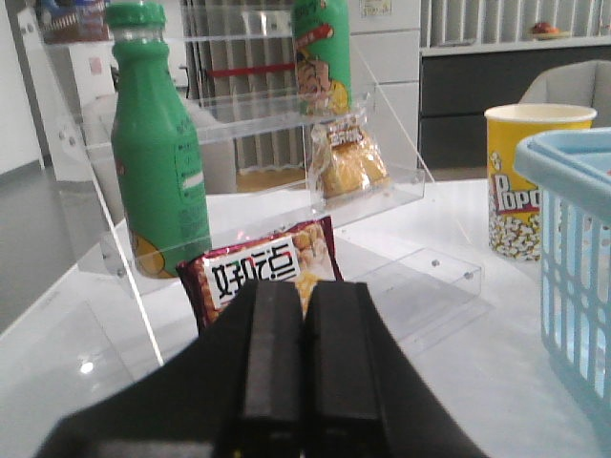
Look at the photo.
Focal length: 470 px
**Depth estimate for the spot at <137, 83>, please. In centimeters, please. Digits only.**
34.6

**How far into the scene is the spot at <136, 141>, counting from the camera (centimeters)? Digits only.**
35.0

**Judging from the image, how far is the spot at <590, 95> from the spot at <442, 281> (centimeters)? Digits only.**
127.5

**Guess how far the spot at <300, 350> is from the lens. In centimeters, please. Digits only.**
9.0

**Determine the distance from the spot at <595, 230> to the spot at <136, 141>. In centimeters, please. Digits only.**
32.2

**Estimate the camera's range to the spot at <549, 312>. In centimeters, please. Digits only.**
39.1

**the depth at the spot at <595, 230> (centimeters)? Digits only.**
30.2

